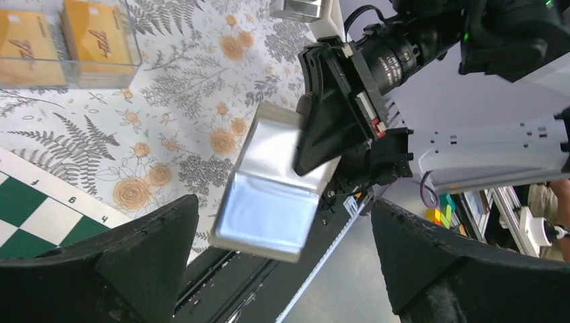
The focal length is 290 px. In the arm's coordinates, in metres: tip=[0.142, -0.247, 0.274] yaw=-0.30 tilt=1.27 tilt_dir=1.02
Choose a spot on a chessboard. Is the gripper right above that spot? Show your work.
Chessboard: pixel (52, 215)
Spot straight below the gripper: (149, 232)
Offset right in the picture ≈ -0.096 m
Offset up in the picture ≈ 0.012 m
Picture right, in the arm's axes = (cos(yaw), sin(yaw)) = (cos(-0.30), sin(-0.30)) = (0.955, -0.296)
Picture up, in the arm's axes = (-sin(yaw), cos(yaw)) = (0.296, 0.955)
Move = offset right * picture right + offset up * picture up = -0.096 * (0.955, -0.296) + 0.012 * (0.296, 0.955) = (-0.088, 0.040) m
Target = tip + move = (0.142, -0.247) + (-0.088, 0.040) = (0.054, -0.207) m
Length of the move = sqrt((-0.088)^2 + 0.040^2) = 0.097 m
Lined up (within 0.02 m)? 0.097 >= 0.02, so no
